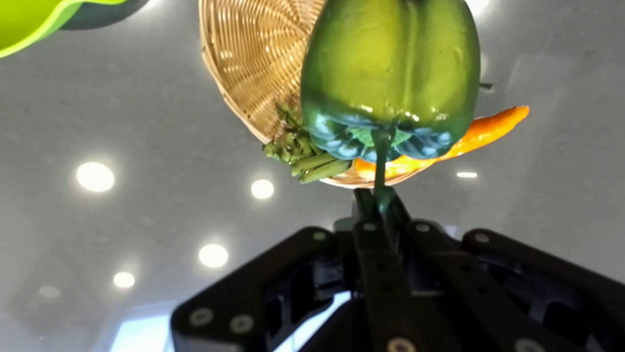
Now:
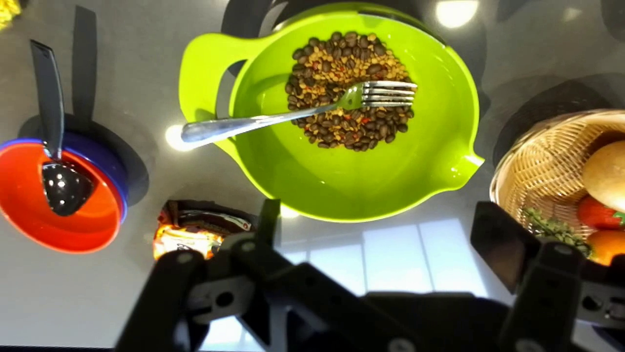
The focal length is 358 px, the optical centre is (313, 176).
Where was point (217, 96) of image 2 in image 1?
out of view
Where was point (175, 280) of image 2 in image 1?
on the gripper
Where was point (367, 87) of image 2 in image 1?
out of view
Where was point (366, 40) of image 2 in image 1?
out of view
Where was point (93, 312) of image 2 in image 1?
out of view
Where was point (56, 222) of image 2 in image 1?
out of view
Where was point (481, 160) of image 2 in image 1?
out of view
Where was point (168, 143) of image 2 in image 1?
out of view
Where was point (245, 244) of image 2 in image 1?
on the gripper
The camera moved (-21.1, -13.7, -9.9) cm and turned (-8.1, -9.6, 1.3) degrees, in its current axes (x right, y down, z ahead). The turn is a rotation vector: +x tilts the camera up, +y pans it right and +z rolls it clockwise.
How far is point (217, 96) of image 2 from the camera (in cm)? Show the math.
Match in image 1: out of view, so can't triangulate
Depth ~ 26.7 cm
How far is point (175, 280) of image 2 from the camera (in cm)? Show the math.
Match in image 1: it moves with the camera, so can't triangulate
Depth ~ 9.7 cm
